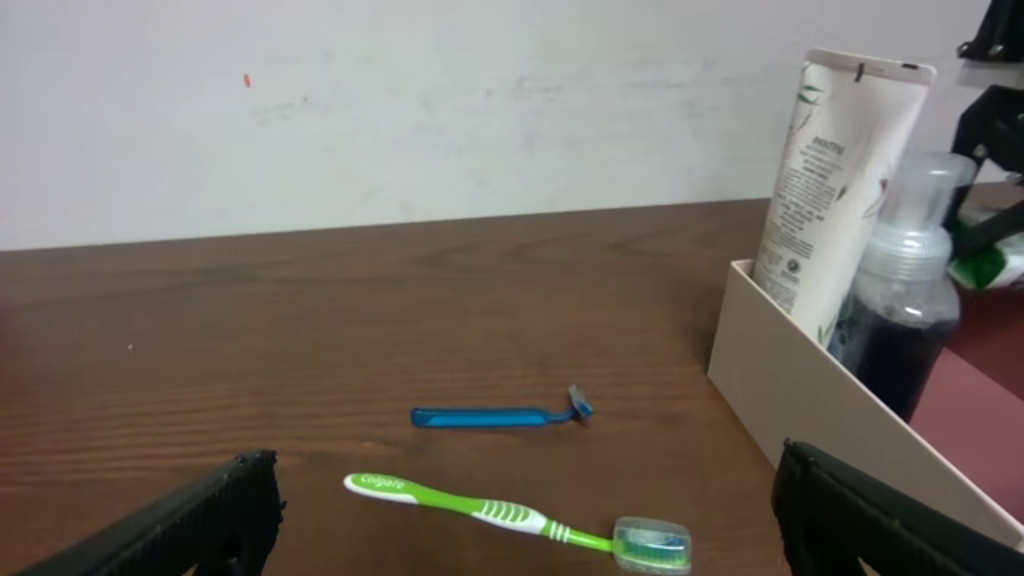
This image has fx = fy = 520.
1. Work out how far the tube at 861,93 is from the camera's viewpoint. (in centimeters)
23.7
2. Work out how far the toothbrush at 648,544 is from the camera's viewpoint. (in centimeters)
24.8
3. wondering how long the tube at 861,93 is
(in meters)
0.127
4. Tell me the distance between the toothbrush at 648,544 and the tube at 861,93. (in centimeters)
23.3
